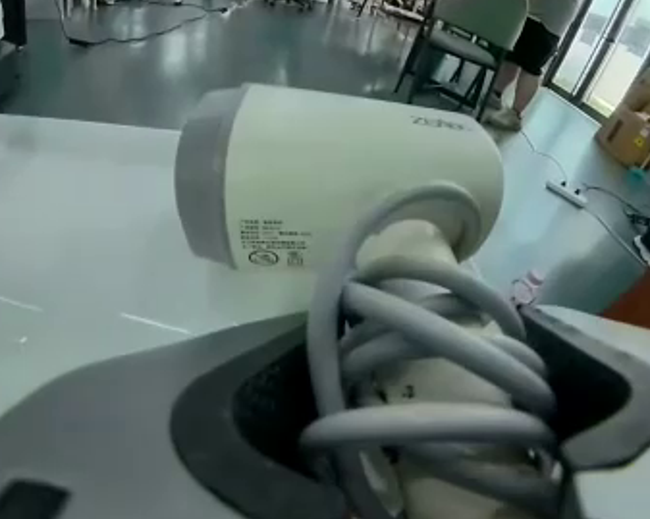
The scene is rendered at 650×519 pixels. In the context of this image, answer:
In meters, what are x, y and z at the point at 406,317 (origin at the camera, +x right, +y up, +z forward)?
(0.023, -0.018, 0.087)

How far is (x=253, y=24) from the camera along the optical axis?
2089 mm

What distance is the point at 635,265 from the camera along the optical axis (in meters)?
0.820

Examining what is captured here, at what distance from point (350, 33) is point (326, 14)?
1.036 m

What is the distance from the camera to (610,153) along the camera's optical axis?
1698 millimetres

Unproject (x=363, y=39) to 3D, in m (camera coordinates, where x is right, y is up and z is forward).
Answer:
(0.246, 2.168, 2.386)

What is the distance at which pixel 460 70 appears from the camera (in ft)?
6.139

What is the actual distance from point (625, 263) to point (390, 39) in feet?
10.635

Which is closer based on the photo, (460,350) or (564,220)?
(460,350)

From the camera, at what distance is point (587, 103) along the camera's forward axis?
2.551m

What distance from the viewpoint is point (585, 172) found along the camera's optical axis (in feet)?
4.297

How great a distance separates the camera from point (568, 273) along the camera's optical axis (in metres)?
0.794

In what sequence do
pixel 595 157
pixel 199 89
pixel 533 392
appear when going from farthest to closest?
pixel 595 157 > pixel 199 89 > pixel 533 392

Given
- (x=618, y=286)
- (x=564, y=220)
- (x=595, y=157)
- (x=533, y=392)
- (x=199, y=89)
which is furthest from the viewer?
(x=595, y=157)

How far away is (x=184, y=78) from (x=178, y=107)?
31.6cm

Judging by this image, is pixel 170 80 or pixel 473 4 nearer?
pixel 473 4

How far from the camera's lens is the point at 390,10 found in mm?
1555

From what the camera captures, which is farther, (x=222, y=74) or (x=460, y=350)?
(x=222, y=74)

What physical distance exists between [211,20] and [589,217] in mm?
3075

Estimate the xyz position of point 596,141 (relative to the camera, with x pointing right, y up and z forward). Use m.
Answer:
(2.596, 1.010, 1.831)

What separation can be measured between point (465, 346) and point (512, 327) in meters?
0.022

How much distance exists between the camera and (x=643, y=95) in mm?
1307

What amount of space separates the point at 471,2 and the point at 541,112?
1943 millimetres
